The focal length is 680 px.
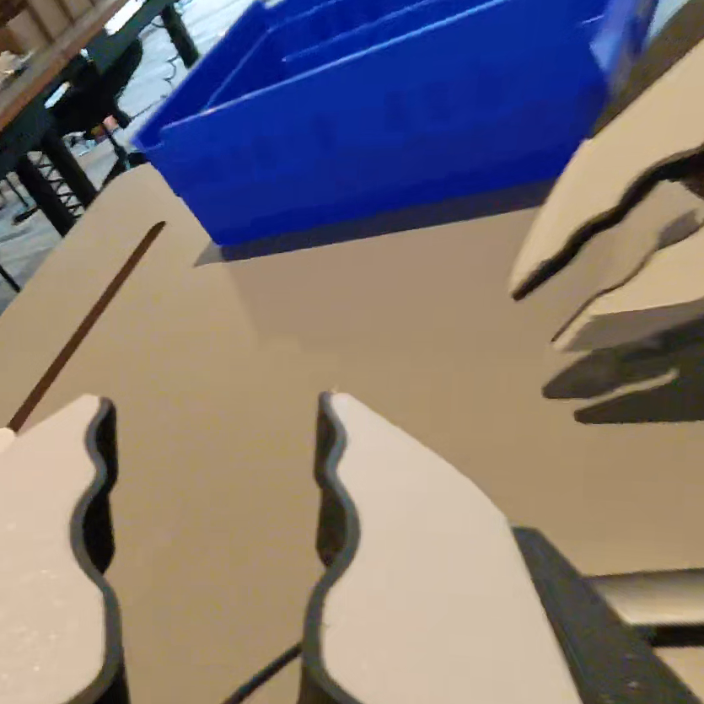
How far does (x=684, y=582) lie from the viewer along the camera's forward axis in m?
0.222

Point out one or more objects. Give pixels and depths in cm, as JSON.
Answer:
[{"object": "table", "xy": [282, 353], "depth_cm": 40.3}]

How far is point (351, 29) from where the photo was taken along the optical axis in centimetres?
60.9

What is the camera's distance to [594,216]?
265 mm

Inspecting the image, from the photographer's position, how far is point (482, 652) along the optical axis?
76 mm

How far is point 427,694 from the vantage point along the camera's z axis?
0.070 m

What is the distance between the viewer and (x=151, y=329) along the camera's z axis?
49.2cm
